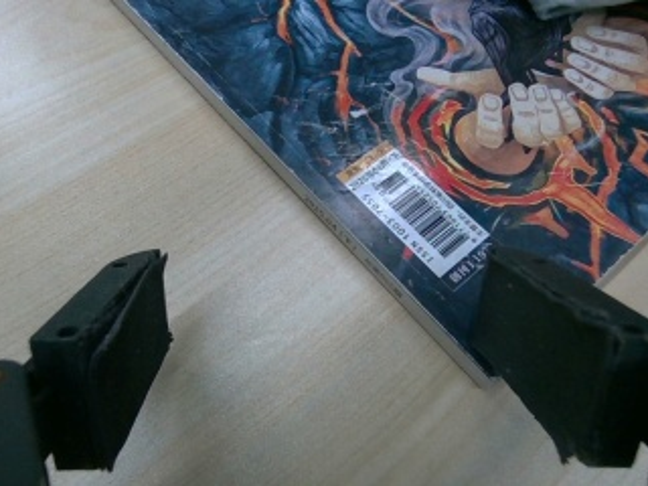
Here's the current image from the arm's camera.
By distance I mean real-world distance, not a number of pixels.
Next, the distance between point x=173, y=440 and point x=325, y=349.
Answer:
4.1 centimetres
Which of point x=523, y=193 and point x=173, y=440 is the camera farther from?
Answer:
Point x=523, y=193
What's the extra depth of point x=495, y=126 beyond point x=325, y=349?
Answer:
2.5 centimetres
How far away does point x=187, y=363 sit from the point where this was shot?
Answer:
10.6 centimetres
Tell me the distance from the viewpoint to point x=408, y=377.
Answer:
10.9 centimetres
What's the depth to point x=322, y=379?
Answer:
10.7 centimetres
